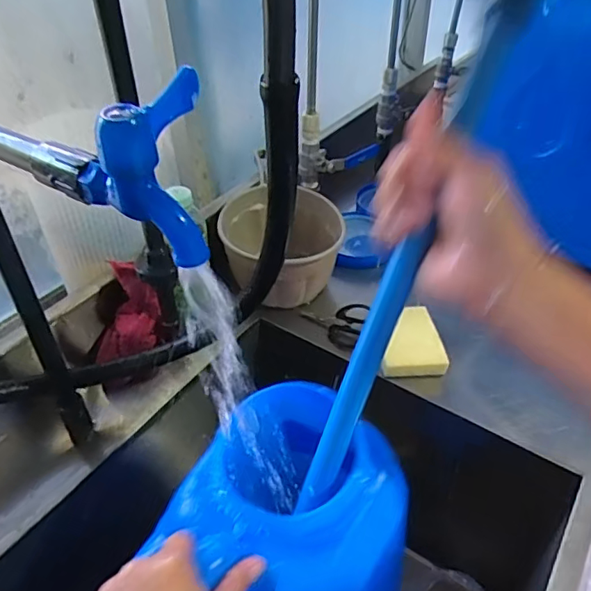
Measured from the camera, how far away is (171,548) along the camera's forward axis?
0.34 metres

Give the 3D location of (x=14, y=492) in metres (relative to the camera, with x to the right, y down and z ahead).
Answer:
(-0.308, 0.216, 0.581)

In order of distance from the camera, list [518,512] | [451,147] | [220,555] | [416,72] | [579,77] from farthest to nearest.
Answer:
[416,72], [518,512], [579,77], [220,555], [451,147]

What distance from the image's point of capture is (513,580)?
2.429 feet

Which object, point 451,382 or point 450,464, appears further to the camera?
point 450,464

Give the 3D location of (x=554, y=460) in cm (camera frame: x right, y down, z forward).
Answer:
(27.6, 17.6, 56.6)

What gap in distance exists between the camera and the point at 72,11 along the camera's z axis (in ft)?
2.06

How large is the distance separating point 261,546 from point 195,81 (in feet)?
1.00

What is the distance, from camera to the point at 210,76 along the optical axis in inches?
31.76

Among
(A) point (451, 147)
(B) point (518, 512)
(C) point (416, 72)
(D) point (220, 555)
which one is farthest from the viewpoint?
(C) point (416, 72)

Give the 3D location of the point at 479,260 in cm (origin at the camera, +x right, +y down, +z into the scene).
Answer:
(10.5, -2.0, 30.2)

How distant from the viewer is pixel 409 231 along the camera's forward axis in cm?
32.5

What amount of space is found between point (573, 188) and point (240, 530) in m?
0.61

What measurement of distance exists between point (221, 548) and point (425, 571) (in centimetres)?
56.7

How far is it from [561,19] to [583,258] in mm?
318

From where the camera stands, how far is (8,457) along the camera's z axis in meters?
0.59

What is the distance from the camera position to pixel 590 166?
68.8cm

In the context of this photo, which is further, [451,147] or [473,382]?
[473,382]

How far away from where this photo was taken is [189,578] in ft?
1.07

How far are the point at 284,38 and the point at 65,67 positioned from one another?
0.44m

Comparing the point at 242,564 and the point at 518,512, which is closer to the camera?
the point at 242,564

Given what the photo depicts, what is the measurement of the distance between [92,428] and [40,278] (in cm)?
24.2

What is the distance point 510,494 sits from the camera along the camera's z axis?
2.378ft
